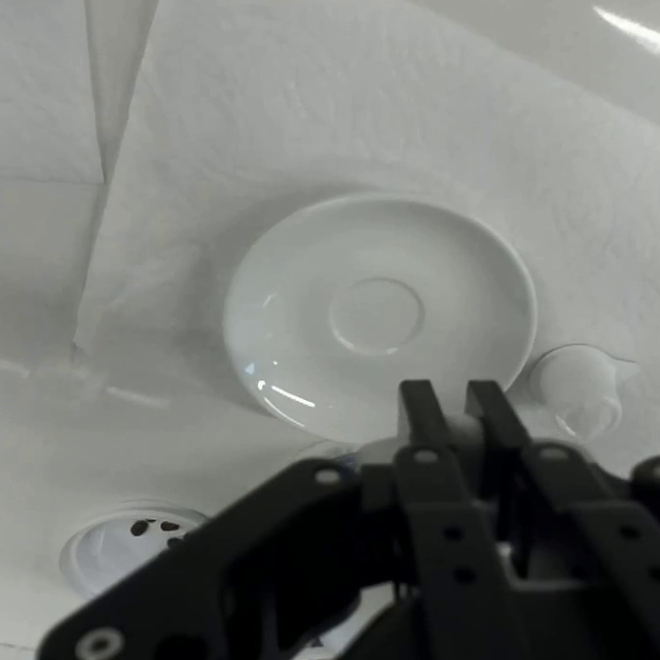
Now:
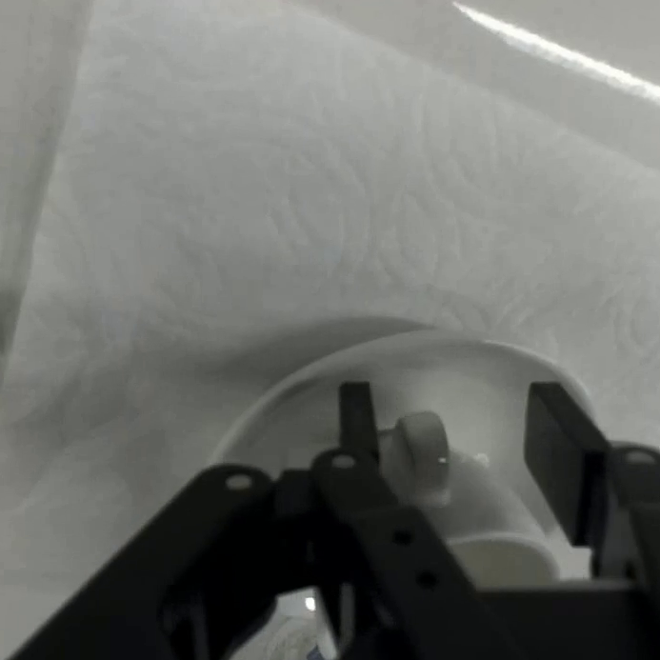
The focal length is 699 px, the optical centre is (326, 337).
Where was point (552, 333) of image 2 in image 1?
[504, 215]
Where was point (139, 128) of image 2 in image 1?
[200, 24]
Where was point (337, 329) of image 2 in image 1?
[335, 191]
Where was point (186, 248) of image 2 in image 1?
[228, 115]
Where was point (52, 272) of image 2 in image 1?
[141, 125]
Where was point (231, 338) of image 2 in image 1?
[259, 189]
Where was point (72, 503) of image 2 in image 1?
[146, 311]
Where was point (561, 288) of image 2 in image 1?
[508, 175]
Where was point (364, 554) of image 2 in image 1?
on the gripper
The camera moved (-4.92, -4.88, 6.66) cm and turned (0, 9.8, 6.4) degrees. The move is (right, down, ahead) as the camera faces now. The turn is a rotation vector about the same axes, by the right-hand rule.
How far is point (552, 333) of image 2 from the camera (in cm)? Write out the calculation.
In image 1: (504, 215)
Lens distortion: small
With the camera's turn undone = (504, 215) rotated by (0, -9.8, -6.4) degrees = (367, 206)
Parallax in x = 367 - 552 = -185 px
Pixels from centre = 367 - 326 = 41 px
Depth = (focal length * move right - pixels from centre * move ahead) / parallax = (699 * (-4.92) - 41 * 6.66) / (-185) = (-3439.08 - 273.06) / (-185) = -3712.14 / (-185) = 20.1 cm
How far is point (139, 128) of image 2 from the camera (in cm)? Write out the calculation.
In image 1: (200, 24)
Lens distortion: small
With the camera's turn undone = (200, 24) rotated by (0, -9.8, -6.4) degrees = (35, 31)
Parallax in x = 35 - 139 = -104 px
Pixels from centre = 35 - 326 = -291 px
Depth = (focal length * move right - pixels from centre * move ahead) / parallax = (699 * (-4.92) - (-291) * 6.66) / (-104) = (-3439.08 - (-1938.06)) / (-104) = -1501.02 / (-104) = 14.4 cm
